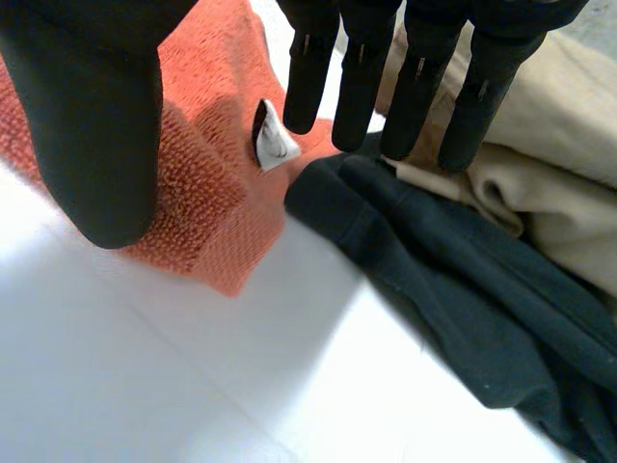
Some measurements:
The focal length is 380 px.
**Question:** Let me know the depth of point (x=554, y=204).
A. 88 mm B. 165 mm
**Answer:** B

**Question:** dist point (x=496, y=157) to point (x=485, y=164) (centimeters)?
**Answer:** 0.5 cm

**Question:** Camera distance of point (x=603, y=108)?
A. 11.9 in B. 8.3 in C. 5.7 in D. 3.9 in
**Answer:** C

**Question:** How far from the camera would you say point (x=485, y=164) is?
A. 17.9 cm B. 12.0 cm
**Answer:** A

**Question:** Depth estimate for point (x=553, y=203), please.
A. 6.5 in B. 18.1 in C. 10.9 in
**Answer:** A

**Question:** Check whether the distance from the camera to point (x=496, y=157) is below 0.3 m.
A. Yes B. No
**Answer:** A

